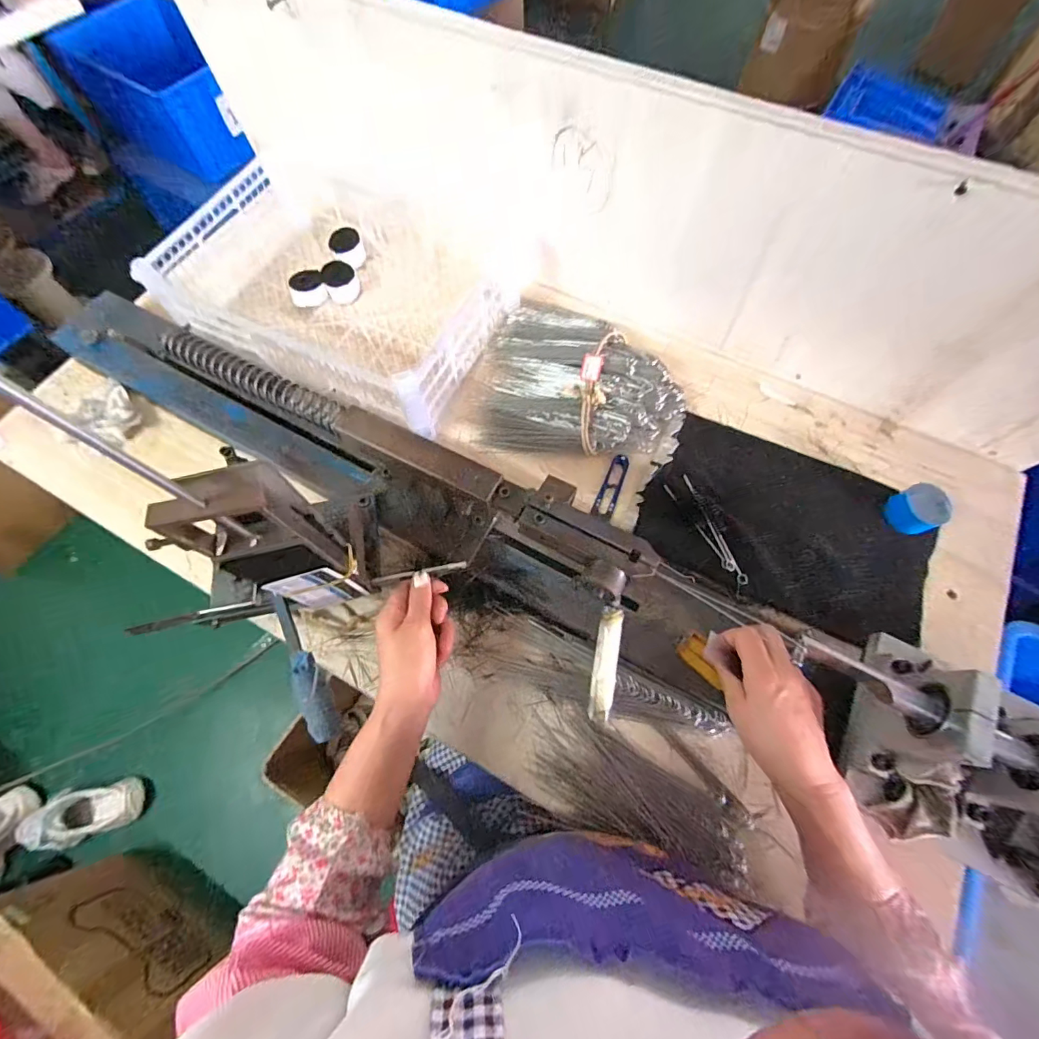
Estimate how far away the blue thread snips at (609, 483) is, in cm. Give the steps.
Opposite edges: (624, 455), (600, 516)
Actual size ~ 8.1 cm
Size in pixels = sqrt((624 - 600)**2 + (516 - 455)**2) = 66 px
Focal length ~ 450 px
Distance from the camera = focal length * actual size / size in pixels = 450 * 8.1 / 66 = 55.2 cm
